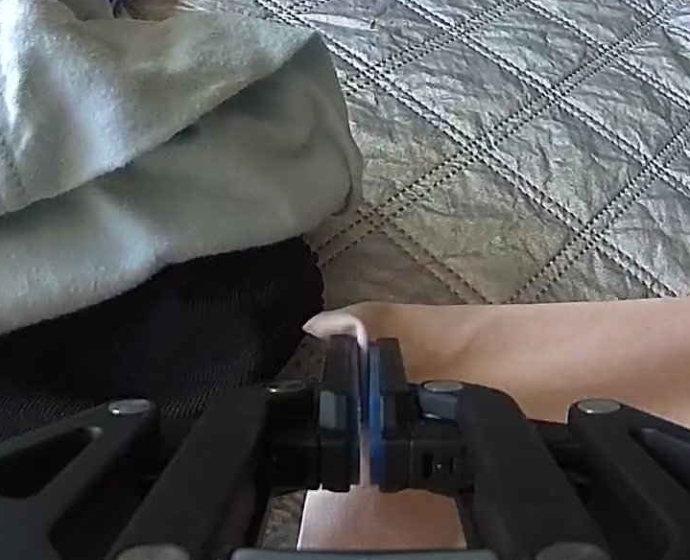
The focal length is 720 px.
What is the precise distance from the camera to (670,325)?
0.184m

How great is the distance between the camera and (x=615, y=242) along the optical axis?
0.235m

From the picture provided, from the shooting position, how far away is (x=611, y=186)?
0.250 metres

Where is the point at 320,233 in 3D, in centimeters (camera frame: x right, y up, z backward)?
(-0.8, 1.4, -22.4)

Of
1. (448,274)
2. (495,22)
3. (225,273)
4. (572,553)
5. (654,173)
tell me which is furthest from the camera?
(495,22)

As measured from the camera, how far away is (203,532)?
6.8 cm

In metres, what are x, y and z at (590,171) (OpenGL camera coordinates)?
(0.091, 0.039, -0.252)

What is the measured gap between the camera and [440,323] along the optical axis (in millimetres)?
184

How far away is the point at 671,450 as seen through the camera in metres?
0.084

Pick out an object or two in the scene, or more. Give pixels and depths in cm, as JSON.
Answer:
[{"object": "silver quilted bed", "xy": [558, 65], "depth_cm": 28.8}, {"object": "dark garment", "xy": [30, 362], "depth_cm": 14.4}]

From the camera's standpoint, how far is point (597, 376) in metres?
0.178

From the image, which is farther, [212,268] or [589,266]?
[589,266]

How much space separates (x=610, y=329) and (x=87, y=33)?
150mm

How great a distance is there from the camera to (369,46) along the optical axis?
0.919 feet

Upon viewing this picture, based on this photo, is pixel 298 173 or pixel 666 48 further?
pixel 666 48

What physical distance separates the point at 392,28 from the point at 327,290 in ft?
0.445

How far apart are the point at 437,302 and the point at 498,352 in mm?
38

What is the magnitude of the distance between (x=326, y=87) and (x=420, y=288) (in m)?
0.068
